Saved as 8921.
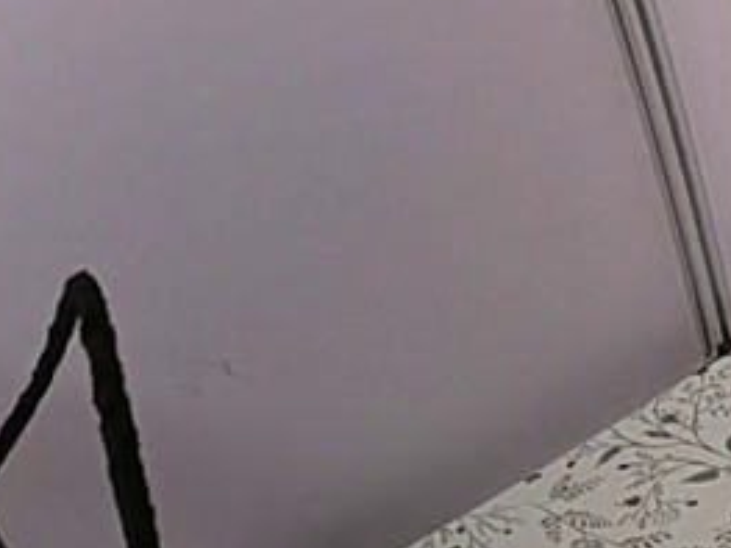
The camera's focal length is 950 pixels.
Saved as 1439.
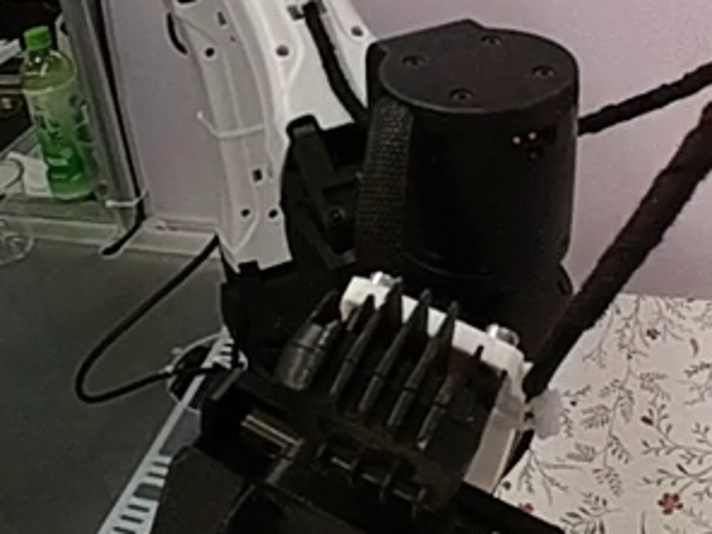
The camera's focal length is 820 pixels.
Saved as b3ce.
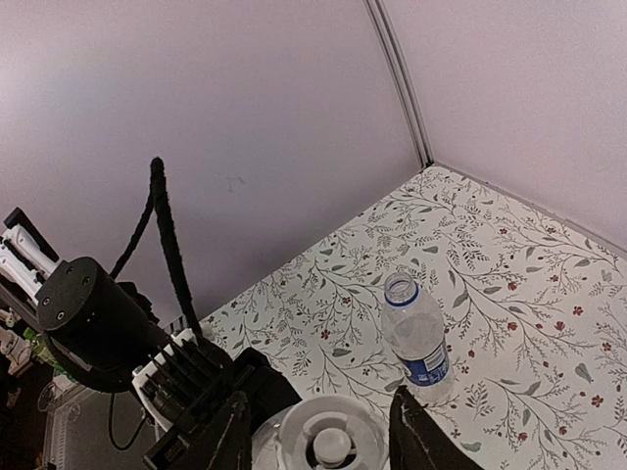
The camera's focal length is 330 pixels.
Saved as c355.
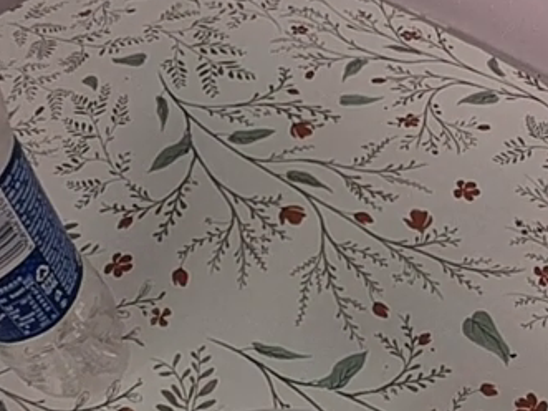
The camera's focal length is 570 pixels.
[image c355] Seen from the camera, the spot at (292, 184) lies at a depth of 35 centimetres.
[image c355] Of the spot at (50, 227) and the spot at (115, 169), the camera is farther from the spot at (115, 169).
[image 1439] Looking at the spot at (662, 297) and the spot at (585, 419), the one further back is the spot at (662, 297).
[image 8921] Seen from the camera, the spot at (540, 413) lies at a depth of 87 centimetres.
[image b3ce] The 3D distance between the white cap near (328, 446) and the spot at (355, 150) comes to 74 centimetres.
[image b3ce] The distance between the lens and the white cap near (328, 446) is 7 centimetres.
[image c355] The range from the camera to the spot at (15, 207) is 18 centimetres.
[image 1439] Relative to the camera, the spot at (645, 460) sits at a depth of 58 centimetres.
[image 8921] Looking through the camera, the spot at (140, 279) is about 72 centimetres away.
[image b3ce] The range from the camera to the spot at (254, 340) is 61 centimetres.
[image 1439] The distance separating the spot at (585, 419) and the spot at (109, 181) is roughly 54 centimetres.
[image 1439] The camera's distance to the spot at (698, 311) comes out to 70 centimetres.
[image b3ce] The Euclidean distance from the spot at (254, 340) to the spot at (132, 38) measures 61 centimetres.
